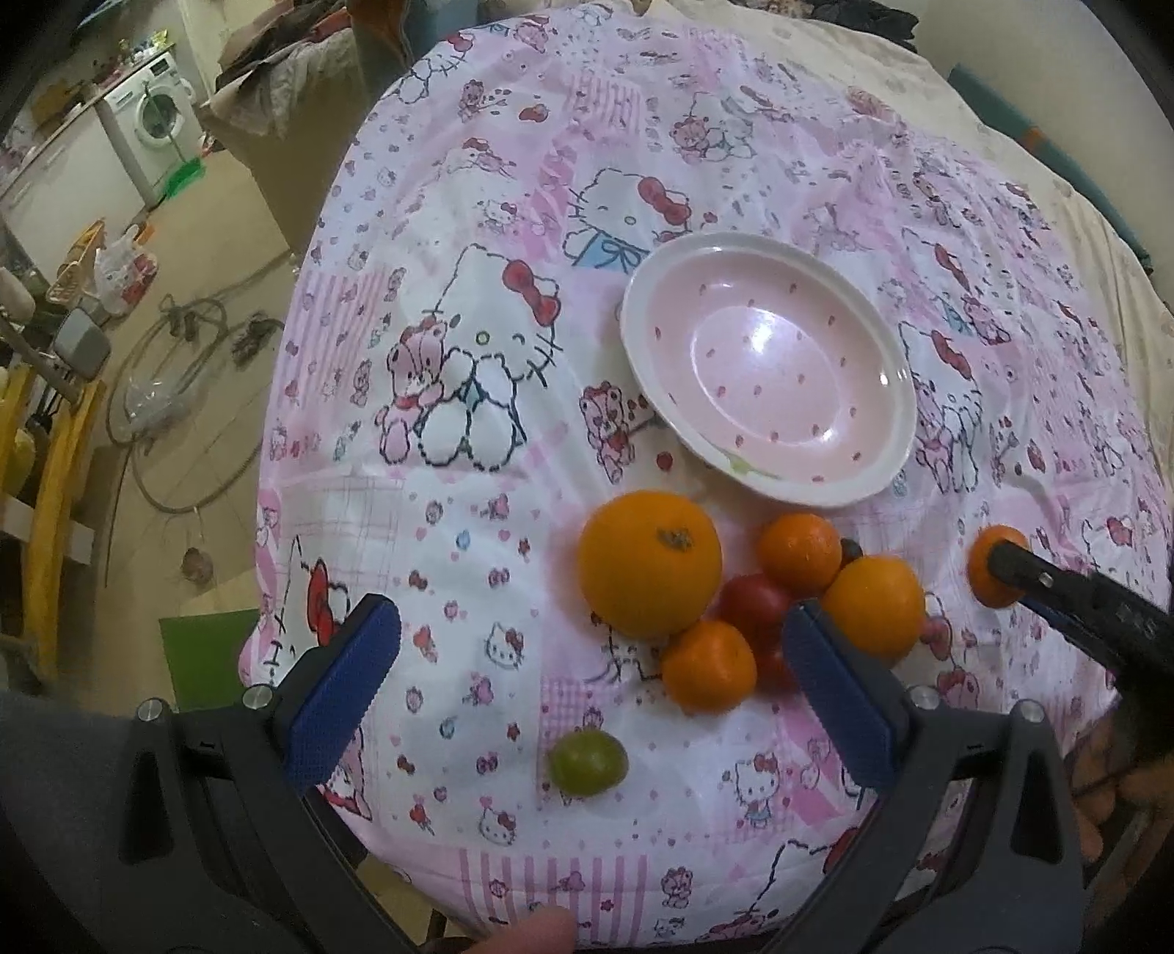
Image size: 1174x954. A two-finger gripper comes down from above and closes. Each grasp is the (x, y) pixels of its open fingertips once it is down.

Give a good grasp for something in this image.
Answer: [[524, 775], [647, 738]]

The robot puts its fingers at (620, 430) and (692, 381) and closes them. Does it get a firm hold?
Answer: Yes

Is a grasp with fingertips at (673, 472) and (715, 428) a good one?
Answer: Yes

